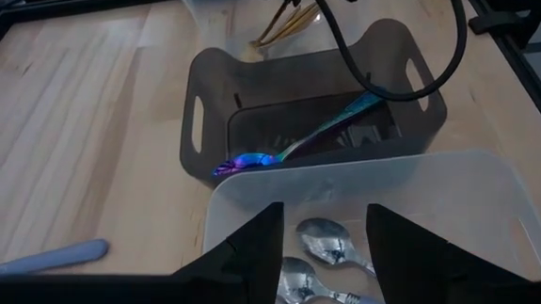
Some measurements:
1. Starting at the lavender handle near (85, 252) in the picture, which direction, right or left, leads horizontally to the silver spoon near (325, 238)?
right
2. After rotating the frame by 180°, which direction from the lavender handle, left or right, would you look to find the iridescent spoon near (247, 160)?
left
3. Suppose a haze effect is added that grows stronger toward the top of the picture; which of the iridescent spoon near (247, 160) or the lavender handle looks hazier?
the iridescent spoon
